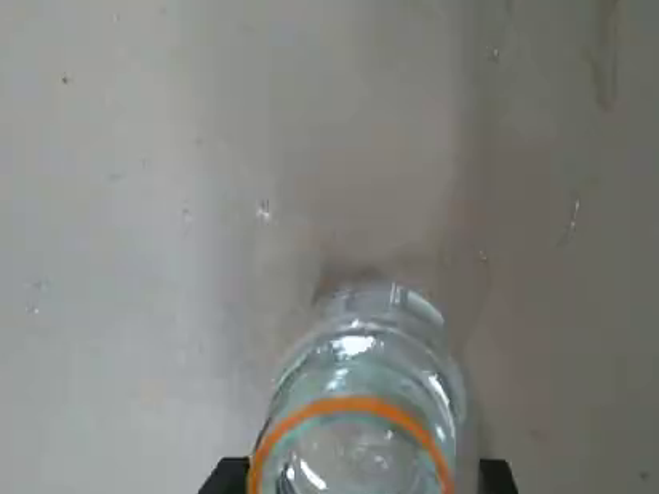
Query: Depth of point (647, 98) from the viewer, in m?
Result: Roughly 0.196m
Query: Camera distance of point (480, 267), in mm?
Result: Roughly 209mm
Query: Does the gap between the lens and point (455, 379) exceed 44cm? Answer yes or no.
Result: No
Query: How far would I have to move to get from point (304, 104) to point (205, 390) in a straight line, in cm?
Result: Roughly 10.6cm
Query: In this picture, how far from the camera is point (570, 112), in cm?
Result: Roughly 19.9cm
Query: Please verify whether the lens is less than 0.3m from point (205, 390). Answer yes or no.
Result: Yes
